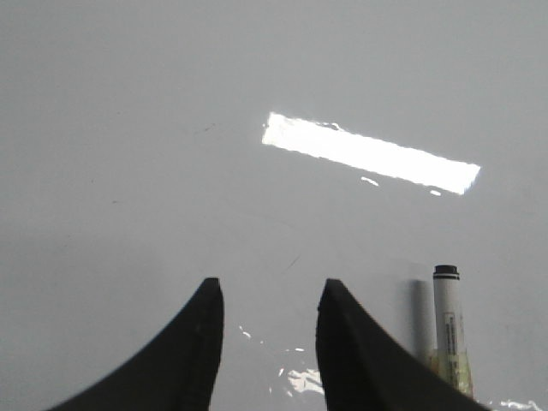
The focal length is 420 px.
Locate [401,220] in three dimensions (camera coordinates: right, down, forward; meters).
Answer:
(0.084, 0.021, 0.281)

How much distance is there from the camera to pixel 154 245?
0.24 m

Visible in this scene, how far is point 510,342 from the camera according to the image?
0.893ft

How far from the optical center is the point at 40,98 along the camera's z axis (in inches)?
9.97

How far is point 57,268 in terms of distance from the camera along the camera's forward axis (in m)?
0.23

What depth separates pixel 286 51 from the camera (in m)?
0.30

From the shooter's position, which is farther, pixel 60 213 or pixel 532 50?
pixel 532 50

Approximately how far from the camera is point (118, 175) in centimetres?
25.0

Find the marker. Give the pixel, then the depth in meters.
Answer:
(449, 325), 0.249 meters

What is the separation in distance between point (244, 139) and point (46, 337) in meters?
0.16

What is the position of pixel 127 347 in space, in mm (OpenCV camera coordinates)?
(-78, 84, 226)

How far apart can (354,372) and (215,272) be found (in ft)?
0.57

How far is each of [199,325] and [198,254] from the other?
166 mm

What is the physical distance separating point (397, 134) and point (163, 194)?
16.7 cm

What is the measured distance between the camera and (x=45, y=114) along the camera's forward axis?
0.824 ft

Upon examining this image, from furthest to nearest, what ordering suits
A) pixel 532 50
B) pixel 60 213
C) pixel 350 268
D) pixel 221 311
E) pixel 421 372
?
pixel 532 50, pixel 350 268, pixel 60 213, pixel 221 311, pixel 421 372

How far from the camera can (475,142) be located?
313 mm

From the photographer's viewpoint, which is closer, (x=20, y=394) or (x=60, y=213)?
(x=20, y=394)
